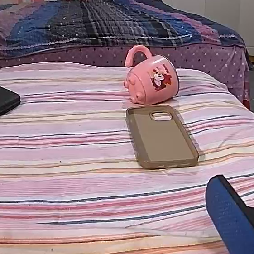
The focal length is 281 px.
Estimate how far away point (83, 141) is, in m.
0.37
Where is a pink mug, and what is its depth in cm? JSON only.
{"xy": [151, 81], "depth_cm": 44.0}
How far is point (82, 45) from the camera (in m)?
1.00
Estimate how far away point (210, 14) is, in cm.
227.4
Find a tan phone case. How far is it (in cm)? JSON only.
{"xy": [160, 138], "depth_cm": 36.7}
